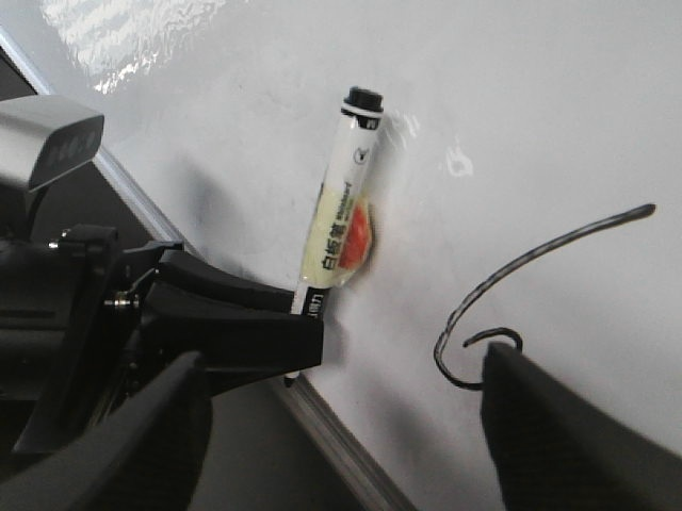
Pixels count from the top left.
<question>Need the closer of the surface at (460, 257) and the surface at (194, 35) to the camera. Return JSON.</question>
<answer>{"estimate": "surface at (460, 257)"}</answer>
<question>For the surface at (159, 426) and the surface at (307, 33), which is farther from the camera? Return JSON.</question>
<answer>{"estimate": "surface at (307, 33)"}</answer>
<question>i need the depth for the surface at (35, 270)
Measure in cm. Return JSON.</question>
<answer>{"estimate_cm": 17.9}</answer>
